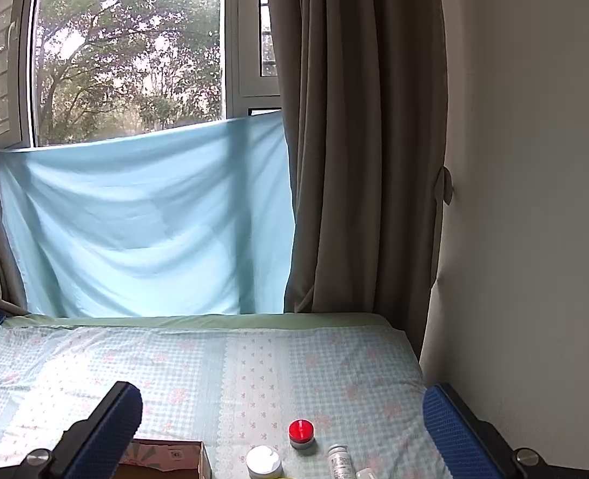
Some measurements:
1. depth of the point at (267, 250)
Roughly 1.240 meters.
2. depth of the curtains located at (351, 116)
Roughly 0.882 meters.
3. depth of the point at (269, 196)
Roughly 1.171 meters.
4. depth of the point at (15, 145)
Roughly 1.003 meters.
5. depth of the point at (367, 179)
Roughly 0.956 meters.
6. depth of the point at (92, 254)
Roughly 1.177 meters.
